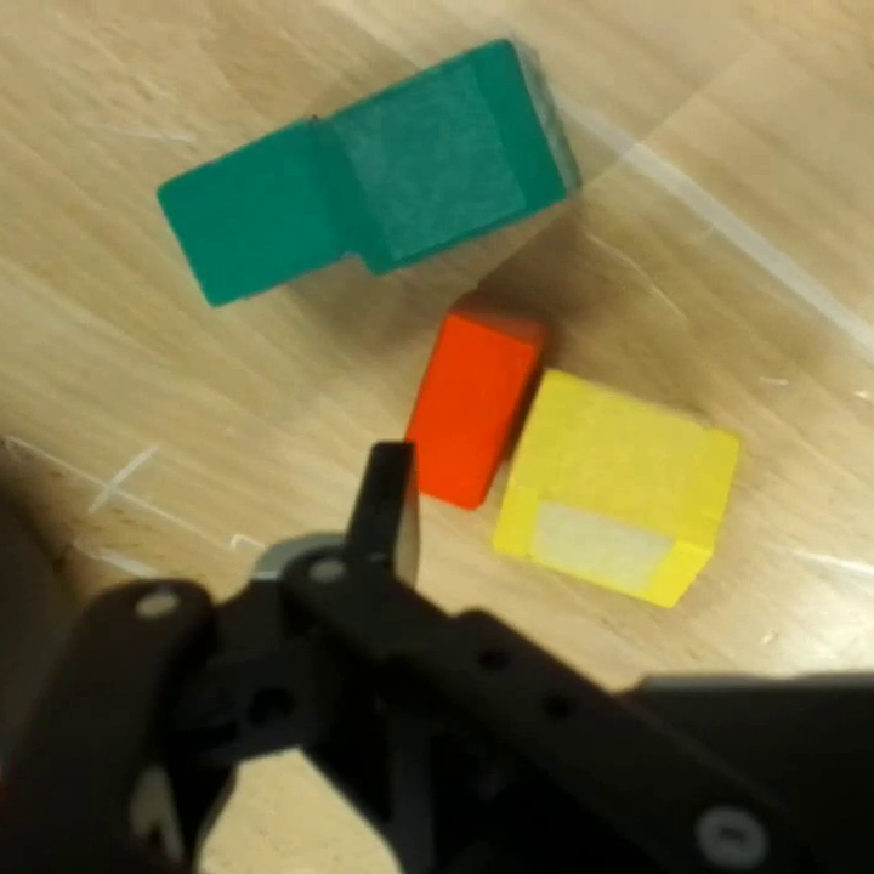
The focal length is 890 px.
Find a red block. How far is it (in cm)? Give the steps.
Location: (482, 368)
Edges: (422, 382), (517, 416)
Apparent size = √((517 − 422)² + (416 − 382)²) = 101 px
True size ≈ 1.9 cm
Distance from the camera = focal length × true size ÷ apparent size = 890 × 1.9 ÷ 101 = 16.7 cm
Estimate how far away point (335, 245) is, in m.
0.160
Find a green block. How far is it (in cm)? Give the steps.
Location: (438, 162)
Edges: (339, 112), (403, 265)
Apparent size = √((403 − 339)² + (265 − 112)²) = 166 px
True size ≈ 2.7 cm
Distance from the camera = focal length × true size ÷ apparent size = 890 × 2.7 ÷ 166 = 14.5 cm
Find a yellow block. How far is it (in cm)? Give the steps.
Location: (622, 465)
Edges: (514, 456), (718, 524)
Apparent size = √((718 − 514)² + (524 − 456)²) = 215 px
True size ≈ 3.9 cm
Distance from the camera = focal length × true size ÷ apparent size = 890 × 3.9 ÷ 215 = 16.1 cm
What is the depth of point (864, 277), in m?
0.183
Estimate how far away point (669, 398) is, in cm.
19.6
